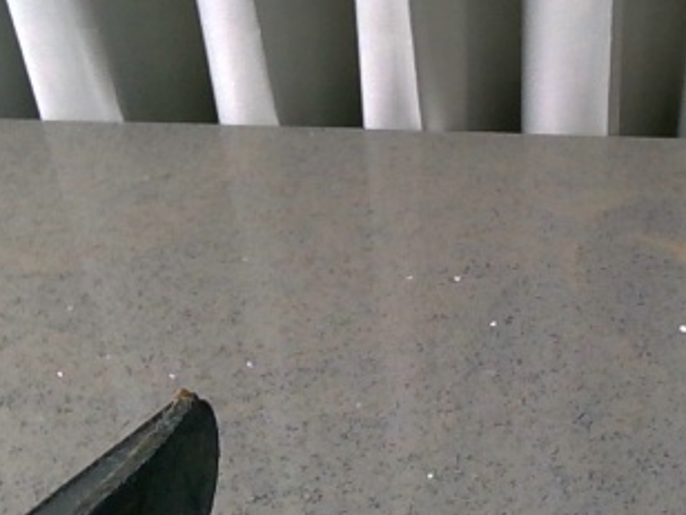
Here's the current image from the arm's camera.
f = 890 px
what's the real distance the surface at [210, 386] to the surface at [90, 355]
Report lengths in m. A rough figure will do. 0.08 meters
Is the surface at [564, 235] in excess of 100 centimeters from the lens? nope
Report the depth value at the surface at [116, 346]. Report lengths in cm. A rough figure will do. Looks like 52 centimeters.
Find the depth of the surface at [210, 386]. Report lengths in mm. Close to 481 millimeters.
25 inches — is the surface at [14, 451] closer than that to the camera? yep
